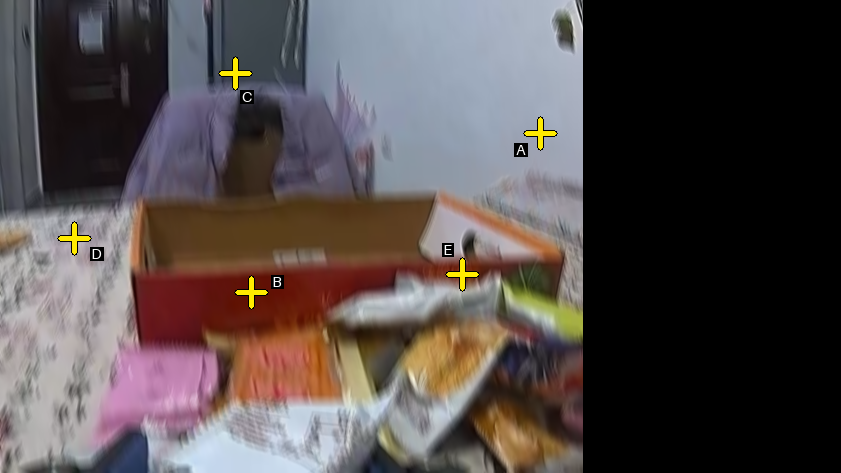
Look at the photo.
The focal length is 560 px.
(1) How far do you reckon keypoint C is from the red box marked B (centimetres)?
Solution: 301.4cm.
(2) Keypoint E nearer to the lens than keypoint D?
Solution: Yes.
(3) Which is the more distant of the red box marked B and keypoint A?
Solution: Keypoint A.
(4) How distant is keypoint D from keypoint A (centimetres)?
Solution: 113.0cm.
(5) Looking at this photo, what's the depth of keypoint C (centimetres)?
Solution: 317.4cm.
